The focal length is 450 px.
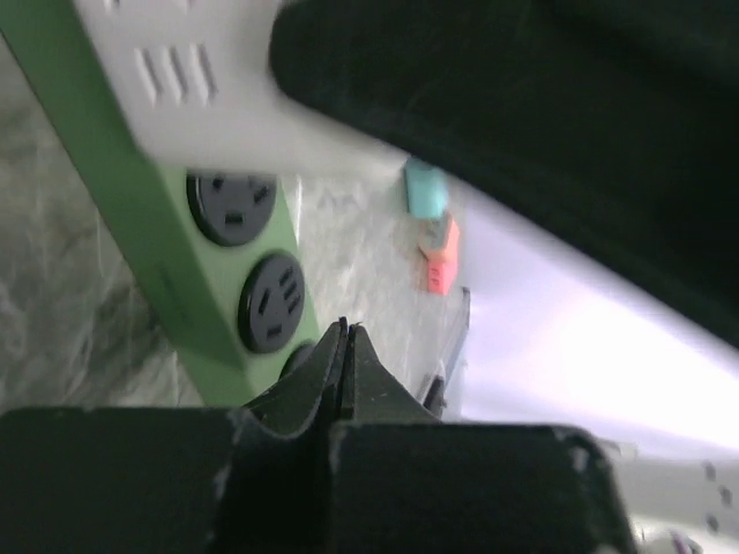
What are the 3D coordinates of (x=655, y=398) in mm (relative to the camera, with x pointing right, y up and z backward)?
(454, -188, -706)

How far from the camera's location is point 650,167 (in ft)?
0.160

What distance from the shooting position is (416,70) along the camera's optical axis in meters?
0.056

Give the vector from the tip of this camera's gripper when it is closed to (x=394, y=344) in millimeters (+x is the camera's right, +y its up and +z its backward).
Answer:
(29, -39, -246)

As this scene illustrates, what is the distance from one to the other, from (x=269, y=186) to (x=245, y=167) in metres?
0.056

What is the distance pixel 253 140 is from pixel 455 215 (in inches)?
19.90

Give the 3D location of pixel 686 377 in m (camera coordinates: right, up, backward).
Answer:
(0.478, -0.147, -0.670)

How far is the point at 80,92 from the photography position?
0.099 meters

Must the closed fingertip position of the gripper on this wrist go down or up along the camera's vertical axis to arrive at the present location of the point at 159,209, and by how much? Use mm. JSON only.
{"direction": "up", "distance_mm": 35}

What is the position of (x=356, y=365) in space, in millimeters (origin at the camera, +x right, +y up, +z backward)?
(-3, -20, -105)

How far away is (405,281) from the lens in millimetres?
402

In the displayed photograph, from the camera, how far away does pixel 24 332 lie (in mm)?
109

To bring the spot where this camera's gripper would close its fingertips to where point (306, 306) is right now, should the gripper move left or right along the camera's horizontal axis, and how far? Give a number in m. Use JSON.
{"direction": "left", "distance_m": 0.019}

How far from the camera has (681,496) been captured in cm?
32.3

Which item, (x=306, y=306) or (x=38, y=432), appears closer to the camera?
(x=38, y=432)

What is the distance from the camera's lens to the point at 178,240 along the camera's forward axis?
0.118 meters

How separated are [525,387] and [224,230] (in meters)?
0.762

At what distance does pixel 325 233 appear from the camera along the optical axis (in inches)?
9.75

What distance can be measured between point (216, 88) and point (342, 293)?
8.26 inches

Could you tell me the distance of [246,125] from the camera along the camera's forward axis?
3.04 inches

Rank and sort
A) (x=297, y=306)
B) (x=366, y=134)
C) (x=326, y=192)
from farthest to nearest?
(x=326, y=192)
(x=297, y=306)
(x=366, y=134)

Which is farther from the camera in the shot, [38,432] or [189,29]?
[189,29]

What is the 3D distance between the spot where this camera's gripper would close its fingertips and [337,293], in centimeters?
12.5

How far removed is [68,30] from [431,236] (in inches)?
13.63

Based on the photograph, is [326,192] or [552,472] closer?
[552,472]

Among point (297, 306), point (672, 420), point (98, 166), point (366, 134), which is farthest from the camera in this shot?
point (672, 420)

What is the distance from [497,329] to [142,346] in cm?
67.3
